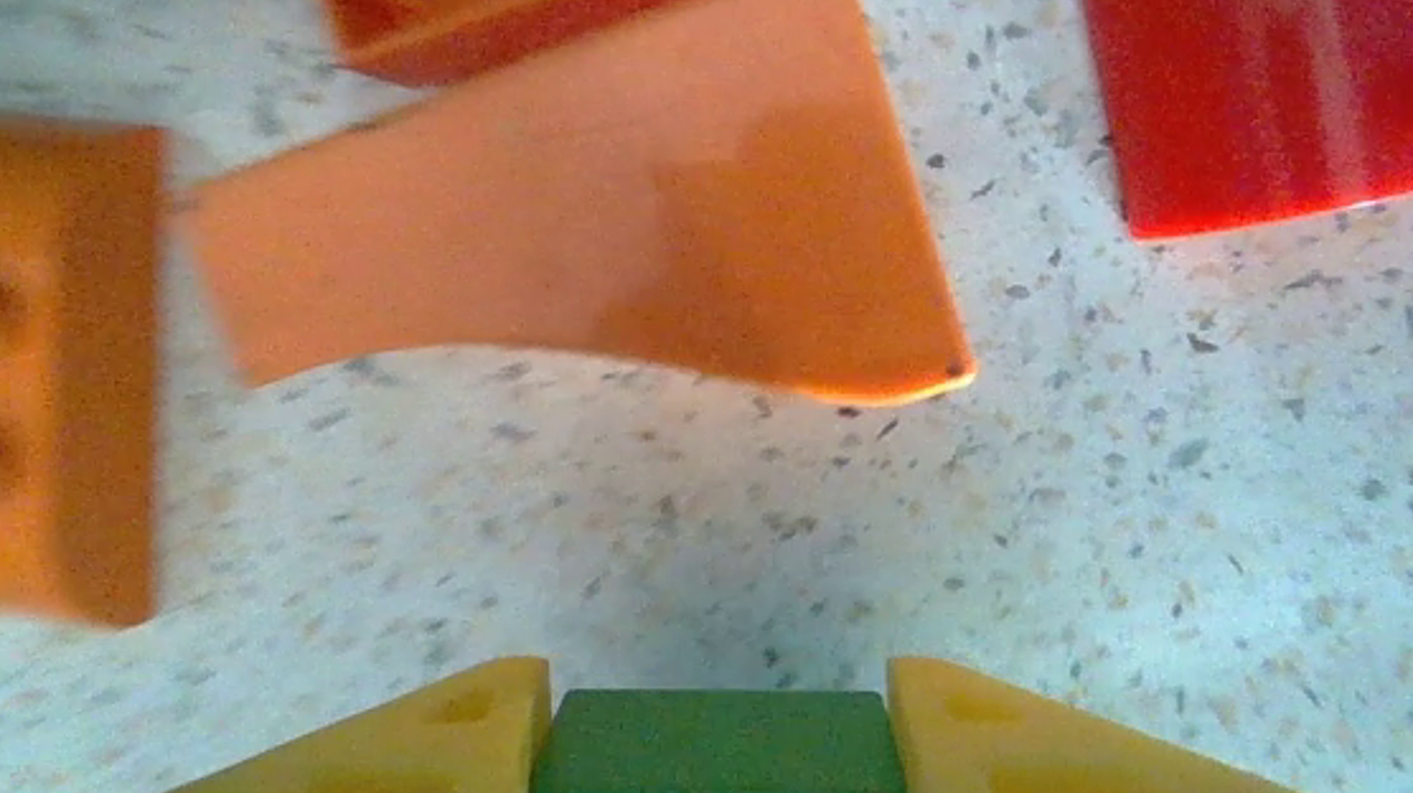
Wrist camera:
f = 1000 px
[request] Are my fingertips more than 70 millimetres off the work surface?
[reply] Nope.
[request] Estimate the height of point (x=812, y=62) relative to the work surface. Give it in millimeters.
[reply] 32
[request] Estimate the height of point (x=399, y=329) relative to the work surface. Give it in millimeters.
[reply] 31
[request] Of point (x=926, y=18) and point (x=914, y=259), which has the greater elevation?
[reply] point (x=914, y=259)
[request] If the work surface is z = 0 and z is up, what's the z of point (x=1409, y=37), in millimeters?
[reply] 20
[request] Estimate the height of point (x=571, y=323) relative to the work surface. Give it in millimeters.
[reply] 32
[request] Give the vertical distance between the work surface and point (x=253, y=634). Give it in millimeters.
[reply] 0
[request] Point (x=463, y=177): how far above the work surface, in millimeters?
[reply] 32
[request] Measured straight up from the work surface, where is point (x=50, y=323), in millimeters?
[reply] 19
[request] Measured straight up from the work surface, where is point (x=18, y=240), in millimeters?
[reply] 18
